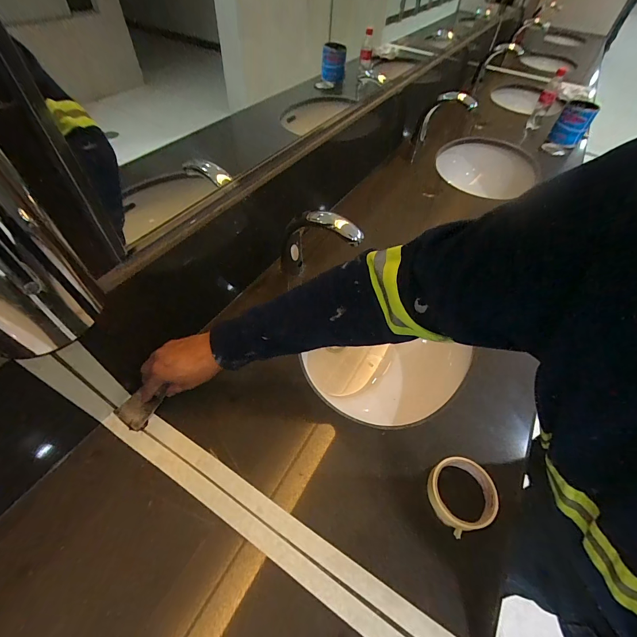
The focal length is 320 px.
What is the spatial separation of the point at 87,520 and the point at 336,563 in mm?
323

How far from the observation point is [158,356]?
0.458 metres

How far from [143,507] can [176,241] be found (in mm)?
368

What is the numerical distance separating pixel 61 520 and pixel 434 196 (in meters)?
1.396

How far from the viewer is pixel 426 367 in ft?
2.309

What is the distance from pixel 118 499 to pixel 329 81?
160.7 centimetres

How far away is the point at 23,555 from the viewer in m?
0.384

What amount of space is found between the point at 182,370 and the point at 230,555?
0.802 feet

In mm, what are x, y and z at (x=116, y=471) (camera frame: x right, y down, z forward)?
(-283, 214, 447)

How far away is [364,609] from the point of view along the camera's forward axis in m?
0.378

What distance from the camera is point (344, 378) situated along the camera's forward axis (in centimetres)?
73.3

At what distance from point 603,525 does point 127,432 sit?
0.571 m

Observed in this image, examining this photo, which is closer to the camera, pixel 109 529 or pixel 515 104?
pixel 109 529

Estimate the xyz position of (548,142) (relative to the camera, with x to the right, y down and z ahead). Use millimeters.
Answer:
(869, -665, 1203)

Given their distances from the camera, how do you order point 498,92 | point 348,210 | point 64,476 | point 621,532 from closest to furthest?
point 621,532
point 64,476
point 348,210
point 498,92

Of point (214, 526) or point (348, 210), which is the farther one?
point (348, 210)

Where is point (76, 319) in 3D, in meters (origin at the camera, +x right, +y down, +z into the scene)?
(-0.232, 0.001, 0.306)

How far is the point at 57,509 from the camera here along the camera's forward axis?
0.411m

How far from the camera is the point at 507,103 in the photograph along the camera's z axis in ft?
5.069

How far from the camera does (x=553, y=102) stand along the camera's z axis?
1265 mm

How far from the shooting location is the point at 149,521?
1.372 feet

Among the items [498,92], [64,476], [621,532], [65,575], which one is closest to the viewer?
[621,532]

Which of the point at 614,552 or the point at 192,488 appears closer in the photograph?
the point at 614,552
